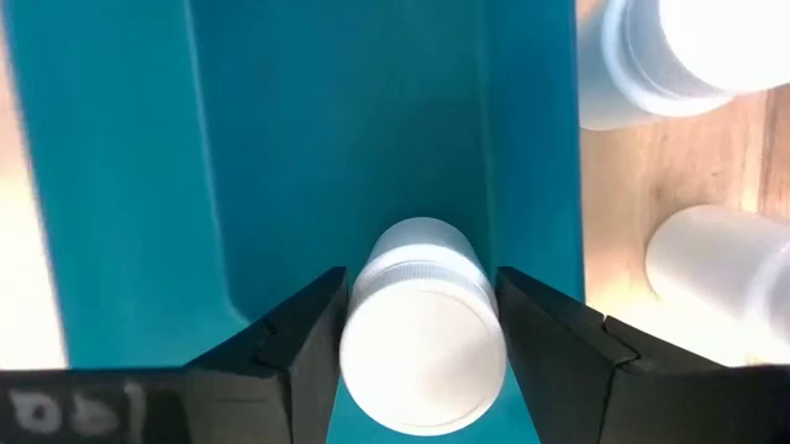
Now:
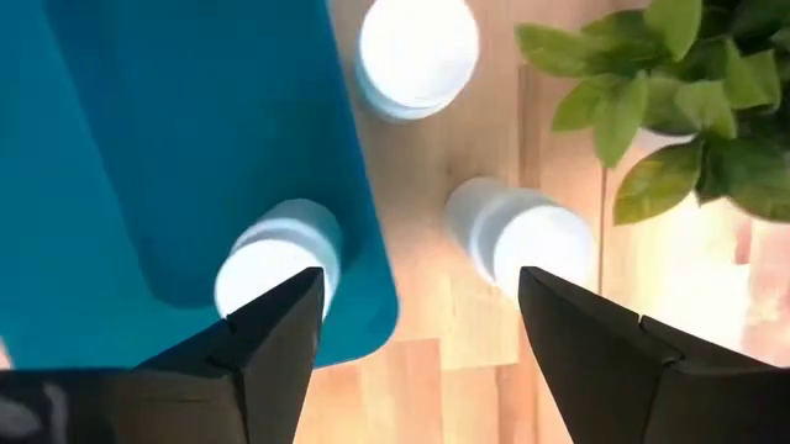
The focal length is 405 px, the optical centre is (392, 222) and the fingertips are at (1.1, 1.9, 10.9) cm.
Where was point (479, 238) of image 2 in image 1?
[772, 291]
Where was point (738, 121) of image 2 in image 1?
out of view
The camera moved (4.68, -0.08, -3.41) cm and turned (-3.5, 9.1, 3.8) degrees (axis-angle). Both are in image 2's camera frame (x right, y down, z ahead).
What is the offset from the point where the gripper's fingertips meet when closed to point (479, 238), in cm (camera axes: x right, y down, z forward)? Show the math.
Same point in image 1: (772, 291)
Lens distortion: small
Corrected for the turn = (772, 291) rotated by (3.5, -9.1, -3.8) degrees = (667, 239)
Shift in x = 667 - 479 = 188 px
Pixels from centre = 667 - 392 = 275 px
Depth = (focal length * move right - pixels from centre * move ahead) / shift = (405 * 4.68 - 275 * (-3.41)) / 188 = (1895.4 - (-937.75)) / 188 = 2833.15 / 188 = 15.1 cm
Right of the camera = (x - centre x) * depth / focal length = (479 - 392) * 15.1 / 405 = 3.2 cm
Down from the camera = (y - centre y) * depth / focal length = (238 - 222) * 15.1 / 405 = 0.6 cm
From the fingertips = (right, down, depth) - fingertips = (3.2, 0.6, 15.1) - (1.1, 1.9, 10.9) = (2.1, -1.3, 4.2) cm
Between the fingers? no
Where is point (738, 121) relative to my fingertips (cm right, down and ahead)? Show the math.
Same point in image 1: out of view, so can't triangulate
Depth by eye ~ 10.4 cm
Right of the camera = (x - centre x) * depth / focal length = (738 - 392) * 10.4 / 405 = 8.9 cm
Down from the camera = (y - centre y) * depth / focal length = (121 - 222) * 10.4 / 405 = -2.6 cm
From the fingertips = (right, down, depth) - fingertips = (8.9, -2.6, 10.4) - (1.1, 1.9, 10.9) = (7.8, -4.5, -0.5) cm
Between the fingers? no
